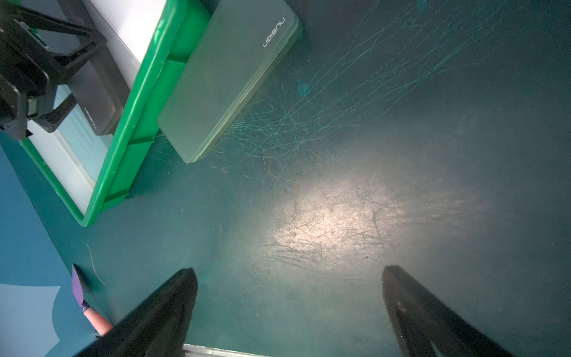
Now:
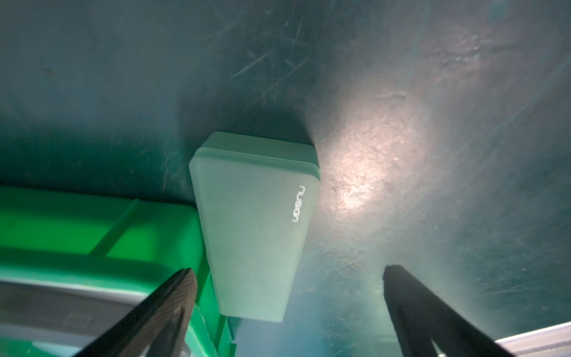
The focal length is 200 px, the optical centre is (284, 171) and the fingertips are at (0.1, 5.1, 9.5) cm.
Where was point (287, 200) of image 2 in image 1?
[268, 26]
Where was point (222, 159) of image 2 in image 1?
out of view
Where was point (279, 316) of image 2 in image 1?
[192, 157]
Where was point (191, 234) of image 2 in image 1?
[195, 23]
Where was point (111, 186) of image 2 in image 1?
out of view
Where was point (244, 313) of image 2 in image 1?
[172, 129]
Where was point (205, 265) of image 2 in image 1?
[187, 56]
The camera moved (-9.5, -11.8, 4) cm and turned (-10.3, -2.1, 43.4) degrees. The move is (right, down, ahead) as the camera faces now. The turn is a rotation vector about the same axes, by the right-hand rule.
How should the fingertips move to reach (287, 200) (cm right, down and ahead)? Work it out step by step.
In image 1: (268, 26)
Lens distortion: small, but non-square pixels can throw off triangulation
Depth by eye: about 11.2 cm
Right of the camera = (x - centre x) * depth / focal length = (287 - 284) * 11.2 / 200 = 0.2 cm
Down from the camera = (y - centre y) * depth / focal length = (200 - 171) * 11.2 / 200 = 1.6 cm
Offset = (right, down, depth) - fingertips = (0.2, 1.6, 11.2) - (0.1, 5.1, 9.5) = (0.1, -3.5, 1.7) cm
Between the fingers? no
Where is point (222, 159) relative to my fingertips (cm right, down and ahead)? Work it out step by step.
In image 1: out of view, so can't triangulate
Depth by eye: about 9.8 cm
Right of the camera = (x - centre x) * depth / focal length = (222 - 284) * 9.8 / 200 = -3.0 cm
Down from the camera = (y - centre y) * depth / focal length = (159 - 171) * 9.8 / 200 = -0.6 cm
Offset = (right, down, depth) - fingertips = (-3.0, -0.6, 9.8) - (0.1, 5.1, 9.5) = (-3.1, -5.7, 0.3) cm
Between the fingers? no
